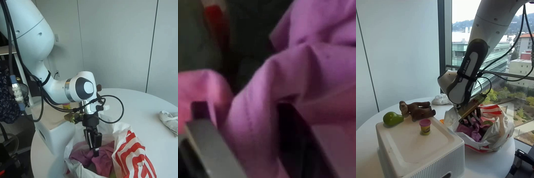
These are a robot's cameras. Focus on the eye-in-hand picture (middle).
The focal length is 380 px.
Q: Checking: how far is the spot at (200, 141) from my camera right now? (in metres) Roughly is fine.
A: The spot at (200, 141) sits about 0.12 metres away.
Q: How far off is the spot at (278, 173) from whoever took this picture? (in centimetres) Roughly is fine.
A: 16 centimetres, roughly.
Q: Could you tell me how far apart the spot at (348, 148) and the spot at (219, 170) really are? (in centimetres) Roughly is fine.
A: I'd say 4 centimetres.
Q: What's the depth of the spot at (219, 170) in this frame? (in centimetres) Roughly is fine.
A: 10 centimetres.
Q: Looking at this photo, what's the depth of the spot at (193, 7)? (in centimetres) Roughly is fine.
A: Roughly 18 centimetres from the viewpoint.
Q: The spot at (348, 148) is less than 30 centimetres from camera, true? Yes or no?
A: Yes
